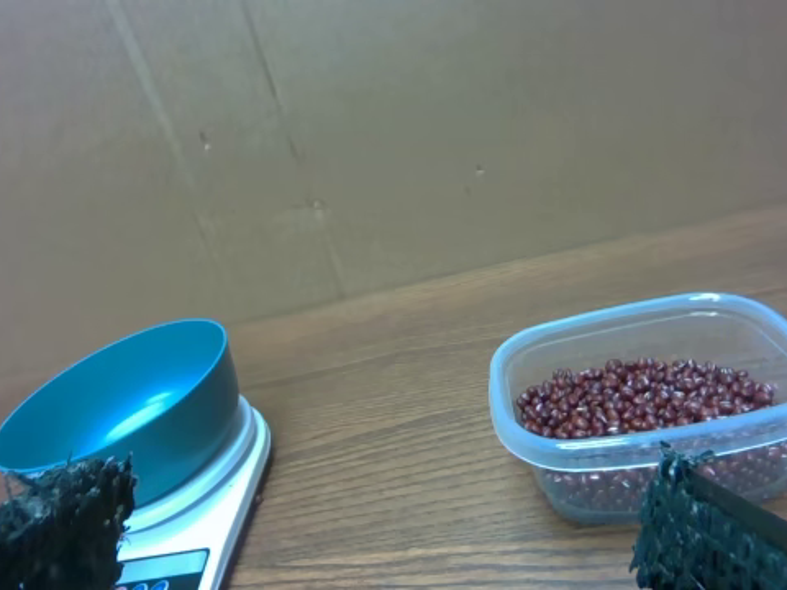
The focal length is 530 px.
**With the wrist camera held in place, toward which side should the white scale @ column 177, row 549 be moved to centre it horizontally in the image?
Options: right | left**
right

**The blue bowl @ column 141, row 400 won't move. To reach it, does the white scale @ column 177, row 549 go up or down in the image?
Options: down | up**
up

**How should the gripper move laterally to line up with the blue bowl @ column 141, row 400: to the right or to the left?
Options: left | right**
left

